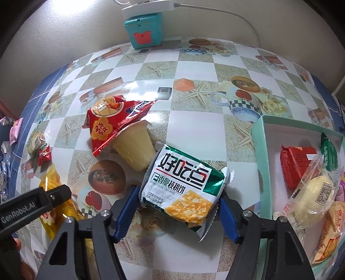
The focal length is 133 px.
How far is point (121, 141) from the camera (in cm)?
10.8
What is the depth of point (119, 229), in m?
0.065
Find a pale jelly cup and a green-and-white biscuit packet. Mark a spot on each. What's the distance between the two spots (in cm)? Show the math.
Pale jelly cup: at (133, 148), depth ≈ 11.3 cm
Green-and-white biscuit packet: at (183, 182), depth ≈ 10.2 cm
Difference in the image plane ≈ 5.1 cm
Depth difference = 11.3 - 10.2 = 1.1 cm
Distance = sqrt(difference in the image plane^2 + depth difference^2) = sqrt(5.1^2 + 1.1^2) = 5.2 cm
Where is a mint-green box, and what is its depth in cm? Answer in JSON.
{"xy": [265, 164], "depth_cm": 10.1}
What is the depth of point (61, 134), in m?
0.164
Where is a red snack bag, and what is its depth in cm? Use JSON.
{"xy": [108, 120], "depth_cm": 10.6}
